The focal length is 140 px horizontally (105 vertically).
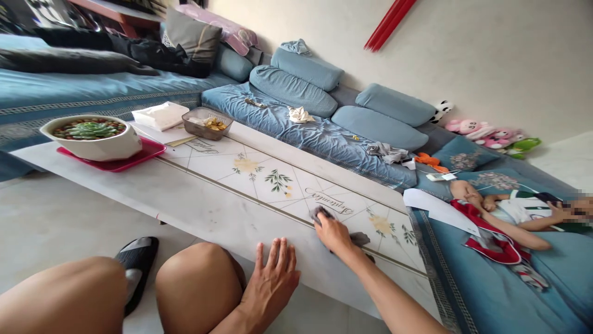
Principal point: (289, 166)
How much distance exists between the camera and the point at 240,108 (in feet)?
3.388

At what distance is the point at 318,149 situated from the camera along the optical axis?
3.430 ft

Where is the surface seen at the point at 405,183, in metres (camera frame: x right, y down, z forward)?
(0.853, 0.168, 1.059)

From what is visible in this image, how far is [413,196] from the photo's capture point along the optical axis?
101.0cm

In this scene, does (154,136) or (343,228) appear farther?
(154,136)

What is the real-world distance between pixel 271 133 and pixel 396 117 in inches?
45.37

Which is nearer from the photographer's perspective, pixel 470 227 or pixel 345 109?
pixel 470 227

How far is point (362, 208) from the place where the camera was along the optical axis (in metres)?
0.597

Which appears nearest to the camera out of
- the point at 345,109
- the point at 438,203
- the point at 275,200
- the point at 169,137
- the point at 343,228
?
the point at 343,228

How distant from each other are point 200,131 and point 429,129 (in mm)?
1892

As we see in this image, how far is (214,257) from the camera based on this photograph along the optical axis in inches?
12.41

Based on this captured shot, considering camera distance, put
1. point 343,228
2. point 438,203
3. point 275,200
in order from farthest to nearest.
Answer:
point 438,203 > point 275,200 > point 343,228

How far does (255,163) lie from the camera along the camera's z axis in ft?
1.904

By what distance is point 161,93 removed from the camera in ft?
2.805

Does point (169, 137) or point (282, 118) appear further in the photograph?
point (282, 118)

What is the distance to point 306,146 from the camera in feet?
3.470

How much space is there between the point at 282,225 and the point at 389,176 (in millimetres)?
990

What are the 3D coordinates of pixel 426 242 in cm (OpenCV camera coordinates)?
(74.3, 54.7, 78.5)

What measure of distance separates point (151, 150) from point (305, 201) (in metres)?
0.556

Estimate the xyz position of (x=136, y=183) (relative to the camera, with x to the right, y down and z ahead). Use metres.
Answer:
(-0.418, 0.062, 0.393)

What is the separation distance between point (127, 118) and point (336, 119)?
1448 mm

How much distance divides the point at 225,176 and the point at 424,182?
1.423 meters

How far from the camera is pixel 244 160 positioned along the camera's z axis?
57.6 centimetres
